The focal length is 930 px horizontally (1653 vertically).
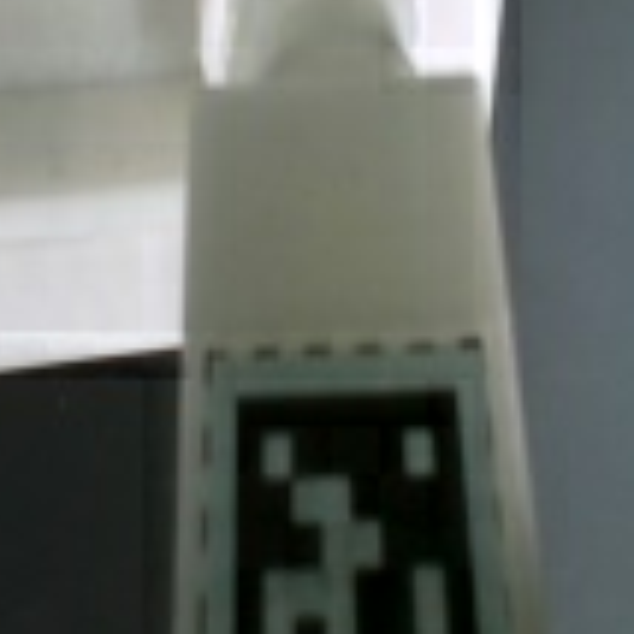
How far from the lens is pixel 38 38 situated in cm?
21.6

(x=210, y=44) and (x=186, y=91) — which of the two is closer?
(x=210, y=44)

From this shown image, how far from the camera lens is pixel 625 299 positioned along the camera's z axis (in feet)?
0.905

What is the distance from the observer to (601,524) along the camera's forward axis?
0.312 metres

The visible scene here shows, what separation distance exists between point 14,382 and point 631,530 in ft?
0.654

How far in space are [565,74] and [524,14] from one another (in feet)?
0.055

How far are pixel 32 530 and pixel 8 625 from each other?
0.084 feet

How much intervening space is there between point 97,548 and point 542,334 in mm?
138

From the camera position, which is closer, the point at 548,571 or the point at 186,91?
the point at 186,91

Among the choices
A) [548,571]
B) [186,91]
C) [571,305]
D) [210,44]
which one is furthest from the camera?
[548,571]

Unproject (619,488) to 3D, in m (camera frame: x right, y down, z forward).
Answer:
(0.098, 0.031, 0.307)

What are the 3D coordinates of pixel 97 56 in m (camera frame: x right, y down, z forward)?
(-0.052, -0.035, 0.220)

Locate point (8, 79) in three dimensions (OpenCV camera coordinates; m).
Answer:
(-0.073, -0.031, 0.219)

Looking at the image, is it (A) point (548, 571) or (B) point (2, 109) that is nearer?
(B) point (2, 109)

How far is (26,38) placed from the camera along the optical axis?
0.216 m

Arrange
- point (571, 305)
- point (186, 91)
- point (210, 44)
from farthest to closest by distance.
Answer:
point (571, 305) → point (186, 91) → point (210, 44)

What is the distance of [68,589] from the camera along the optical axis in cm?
29.0

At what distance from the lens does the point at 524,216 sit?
0.259 m

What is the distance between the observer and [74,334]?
21.5 centimetres

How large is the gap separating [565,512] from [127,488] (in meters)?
0.141

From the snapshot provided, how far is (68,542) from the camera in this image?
0.923ft

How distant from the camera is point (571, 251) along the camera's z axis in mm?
266

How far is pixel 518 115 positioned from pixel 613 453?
8.6cm
